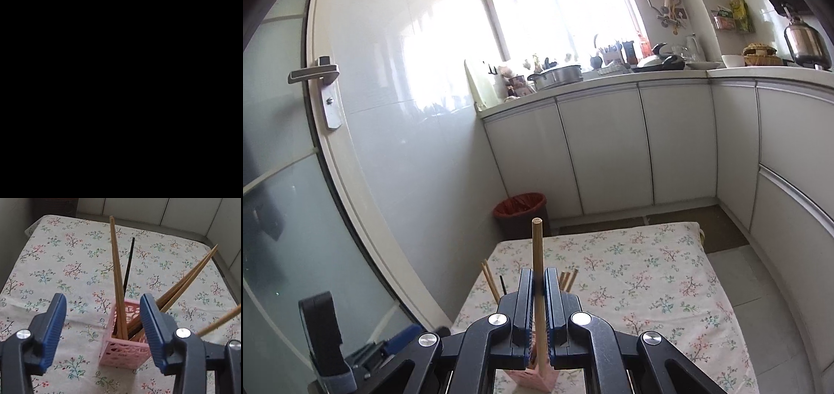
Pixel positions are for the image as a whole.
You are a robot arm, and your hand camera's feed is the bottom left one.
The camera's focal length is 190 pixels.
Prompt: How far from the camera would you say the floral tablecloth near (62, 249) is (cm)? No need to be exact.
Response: 45 centimetres or so.

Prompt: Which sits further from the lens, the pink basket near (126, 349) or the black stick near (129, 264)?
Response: The black stick is further away.

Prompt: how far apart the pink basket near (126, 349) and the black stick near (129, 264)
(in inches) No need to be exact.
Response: Around 10 inches.

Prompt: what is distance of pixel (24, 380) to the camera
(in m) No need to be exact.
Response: About 0.06 metres from the camera.

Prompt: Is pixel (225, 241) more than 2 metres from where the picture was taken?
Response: no

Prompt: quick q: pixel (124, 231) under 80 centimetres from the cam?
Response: yes

